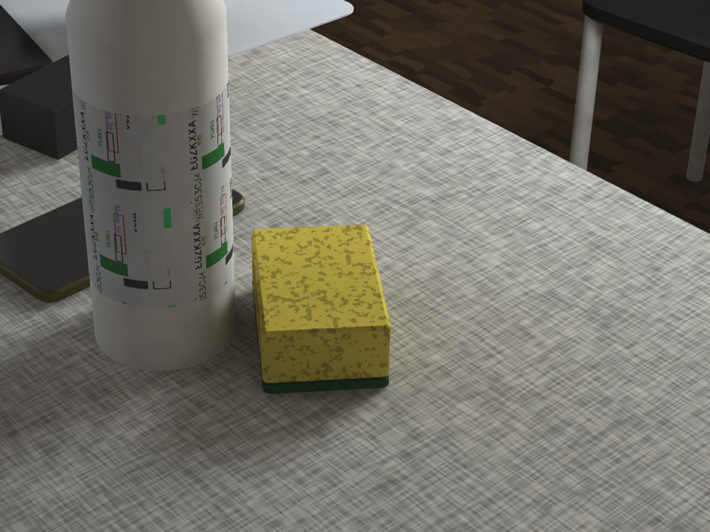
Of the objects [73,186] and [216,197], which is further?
[73,186]

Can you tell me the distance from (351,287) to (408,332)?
2.05 inches

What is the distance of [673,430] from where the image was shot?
774 millimetres

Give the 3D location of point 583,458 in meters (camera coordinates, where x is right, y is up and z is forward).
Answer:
(0.112, -0.094, 0.755)

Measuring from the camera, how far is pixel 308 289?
0.804 meters

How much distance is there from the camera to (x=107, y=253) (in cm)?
77.6

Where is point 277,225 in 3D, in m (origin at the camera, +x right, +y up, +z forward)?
(-0.046, 0.024, 0.929)

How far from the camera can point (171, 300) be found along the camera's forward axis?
0.784m

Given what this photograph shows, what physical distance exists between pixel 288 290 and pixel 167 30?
16.2 centimetres

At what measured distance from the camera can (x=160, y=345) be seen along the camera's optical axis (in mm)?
798

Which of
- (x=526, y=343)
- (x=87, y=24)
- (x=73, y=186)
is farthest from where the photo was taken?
(x=73, y=186)

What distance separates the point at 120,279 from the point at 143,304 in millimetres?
17

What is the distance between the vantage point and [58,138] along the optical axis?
0.979 m

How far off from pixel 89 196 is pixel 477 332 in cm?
22.3

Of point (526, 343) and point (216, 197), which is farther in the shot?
point (526, 343)

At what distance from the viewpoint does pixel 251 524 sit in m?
0.711

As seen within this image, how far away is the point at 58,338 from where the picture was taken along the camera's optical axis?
0.829 meters

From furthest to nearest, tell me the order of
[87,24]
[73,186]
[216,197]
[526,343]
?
1. [73,186]
2. [526,343]
3. [216,197]
4. [87,24]

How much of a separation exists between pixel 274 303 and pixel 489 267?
0.519ft

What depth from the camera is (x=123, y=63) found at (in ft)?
2.331

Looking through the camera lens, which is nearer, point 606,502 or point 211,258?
point 606,502

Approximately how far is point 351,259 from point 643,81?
7.603ft

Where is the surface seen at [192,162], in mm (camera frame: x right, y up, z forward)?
(-78, 50, 746)
